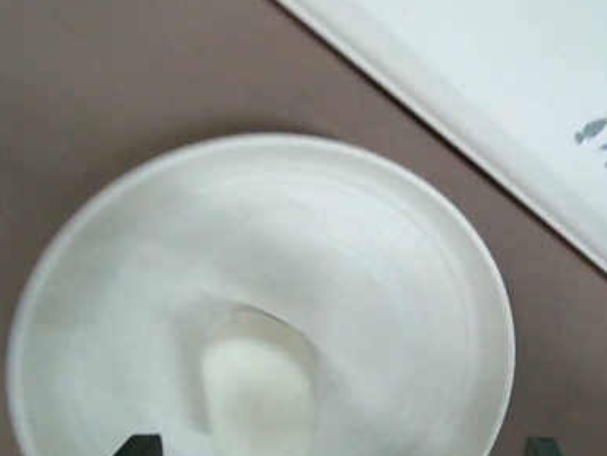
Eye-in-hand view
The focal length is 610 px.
Operator: What's the z-distance of the pale oval bun located at column 256, row 390 from the camera? No need to be exact. Write numbers in words.
Robot: twenty-six centimetres
Operator: Distance of the point at column 216, row 134 from the lens? No need to be exact. Write numbers in words.
Robot: twenty-five centimetres
Operator: How much distance separates the camera from the point at column 319, row 229? No need to be exact. Write numbers in words.
Robot: twenty-five centimetres
Operator: Work out how far the point at column 199, row 259 is from the camera's viewpoint. No need to be exact. Write numbers in words.
Robot: twenty-six centimetres
